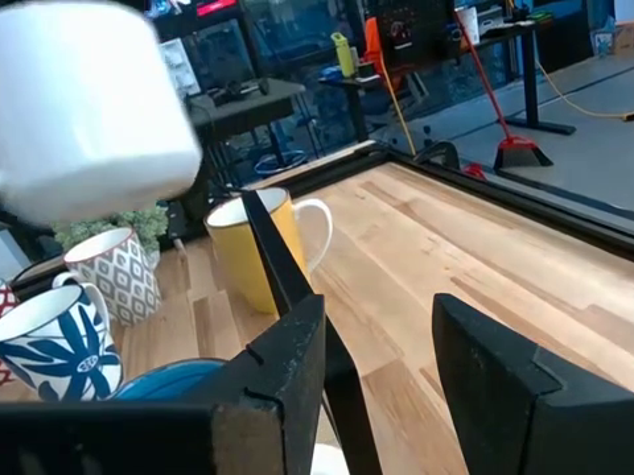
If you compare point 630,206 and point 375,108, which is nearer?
point 630,206

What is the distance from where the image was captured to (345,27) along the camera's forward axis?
11.298 feet

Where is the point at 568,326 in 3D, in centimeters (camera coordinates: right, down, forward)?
(20.8, 7.4, 33.9)

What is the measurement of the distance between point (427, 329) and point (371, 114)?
3280 millimetres

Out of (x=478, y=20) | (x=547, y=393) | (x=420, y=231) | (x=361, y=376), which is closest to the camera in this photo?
(x=547, y=393)

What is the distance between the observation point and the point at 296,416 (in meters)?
0.068

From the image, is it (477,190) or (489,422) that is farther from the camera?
(477,190)

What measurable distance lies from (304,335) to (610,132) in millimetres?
3426

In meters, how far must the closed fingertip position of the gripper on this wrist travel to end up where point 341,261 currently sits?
0.435

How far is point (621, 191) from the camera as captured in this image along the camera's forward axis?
210.8 centimetres

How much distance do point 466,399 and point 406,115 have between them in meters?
3.736

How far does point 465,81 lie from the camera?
372.4 centimetres

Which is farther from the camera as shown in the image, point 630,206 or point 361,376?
point 630,206

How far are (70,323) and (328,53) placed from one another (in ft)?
11.378

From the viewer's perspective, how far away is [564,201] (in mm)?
2189

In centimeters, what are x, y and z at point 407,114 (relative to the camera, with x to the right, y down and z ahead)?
(77.7, -105.4, 360.7)

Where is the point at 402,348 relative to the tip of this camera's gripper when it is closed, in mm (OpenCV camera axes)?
(59, 80, 266)

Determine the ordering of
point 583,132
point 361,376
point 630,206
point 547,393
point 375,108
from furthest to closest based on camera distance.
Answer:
point 375,108 > point 583,132 > point 630,206 > point 361,376 > point 547,393

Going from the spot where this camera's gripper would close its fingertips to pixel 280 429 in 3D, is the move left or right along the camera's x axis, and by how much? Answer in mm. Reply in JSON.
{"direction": "left", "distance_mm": 22}

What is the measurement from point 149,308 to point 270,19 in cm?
331.5

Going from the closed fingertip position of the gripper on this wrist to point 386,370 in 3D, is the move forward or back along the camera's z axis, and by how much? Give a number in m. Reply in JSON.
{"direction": "forward", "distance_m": 0.251}

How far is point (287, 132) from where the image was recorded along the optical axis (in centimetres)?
349.9

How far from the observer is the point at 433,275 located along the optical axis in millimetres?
458

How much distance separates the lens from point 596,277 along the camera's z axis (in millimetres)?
378

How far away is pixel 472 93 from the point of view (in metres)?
3.779

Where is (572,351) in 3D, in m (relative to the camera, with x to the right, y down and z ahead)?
(0.198, 0.088, 0.317)

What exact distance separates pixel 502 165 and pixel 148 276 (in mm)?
2666
